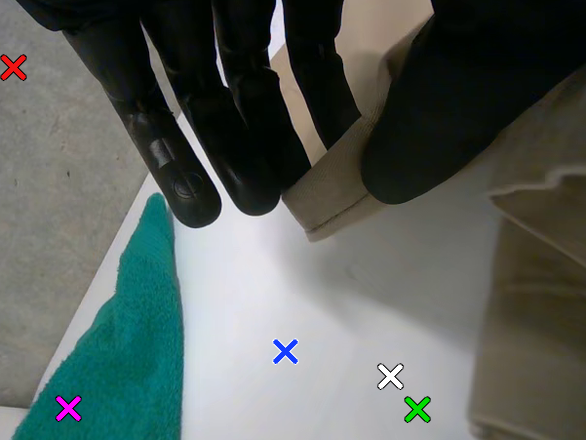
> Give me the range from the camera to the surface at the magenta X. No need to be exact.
258 mm.
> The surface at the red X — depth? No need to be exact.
506 mm.
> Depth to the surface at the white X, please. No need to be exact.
145 mm.
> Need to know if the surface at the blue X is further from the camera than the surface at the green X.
Yes.
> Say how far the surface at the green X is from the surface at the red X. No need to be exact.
619 mm.
